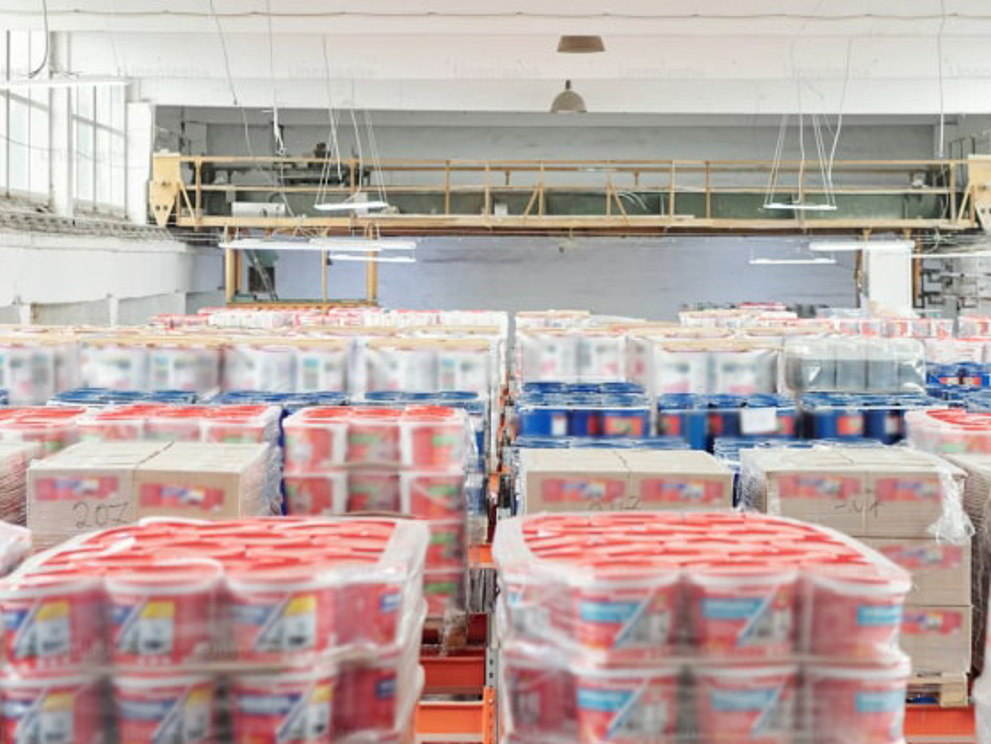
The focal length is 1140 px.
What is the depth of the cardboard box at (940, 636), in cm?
492.6
